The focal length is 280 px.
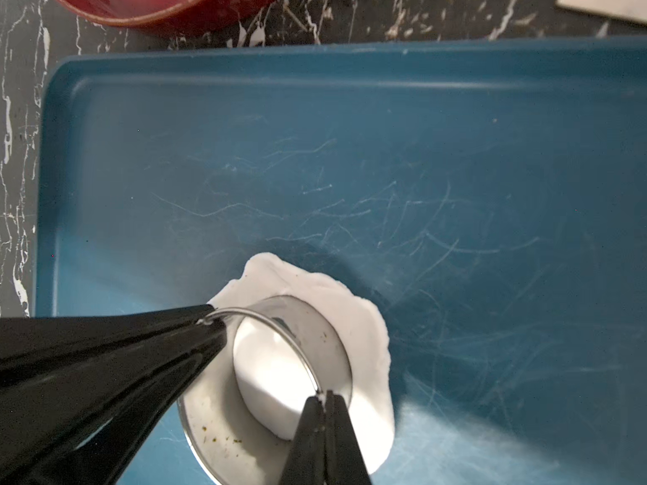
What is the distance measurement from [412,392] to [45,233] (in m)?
0.273

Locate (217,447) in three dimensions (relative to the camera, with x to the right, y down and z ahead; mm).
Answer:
(-51, 93, 135)

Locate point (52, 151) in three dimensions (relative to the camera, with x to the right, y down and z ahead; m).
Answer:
(-0.197, -0.062, 0.208)

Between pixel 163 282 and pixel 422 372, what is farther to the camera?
pixel 163 282

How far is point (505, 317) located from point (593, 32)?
9.1 centimetres

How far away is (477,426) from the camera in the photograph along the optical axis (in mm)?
105

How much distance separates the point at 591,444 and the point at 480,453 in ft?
0.115

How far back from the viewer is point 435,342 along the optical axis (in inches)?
4.35

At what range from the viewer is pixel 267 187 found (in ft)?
0.455

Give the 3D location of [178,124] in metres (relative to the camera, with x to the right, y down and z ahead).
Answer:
(-0.082, -0.062, 0.161)

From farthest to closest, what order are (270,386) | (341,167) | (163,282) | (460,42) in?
(163,282), (270,386), (341,167), (460,42)

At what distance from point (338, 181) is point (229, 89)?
7.6cm

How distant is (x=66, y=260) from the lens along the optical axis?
211 millimetres

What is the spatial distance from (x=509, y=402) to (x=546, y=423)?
0.040 ft

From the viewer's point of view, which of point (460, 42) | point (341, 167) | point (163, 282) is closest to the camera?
point (460, 42)

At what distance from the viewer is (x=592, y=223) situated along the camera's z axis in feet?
0.297

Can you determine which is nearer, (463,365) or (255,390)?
(463,365)

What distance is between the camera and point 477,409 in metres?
0.105

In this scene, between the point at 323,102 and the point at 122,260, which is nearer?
the point at 323,102

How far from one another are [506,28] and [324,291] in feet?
0.388

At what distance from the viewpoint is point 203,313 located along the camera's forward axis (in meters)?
0.112

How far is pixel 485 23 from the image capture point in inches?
4.03

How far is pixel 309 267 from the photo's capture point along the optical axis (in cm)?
13.3
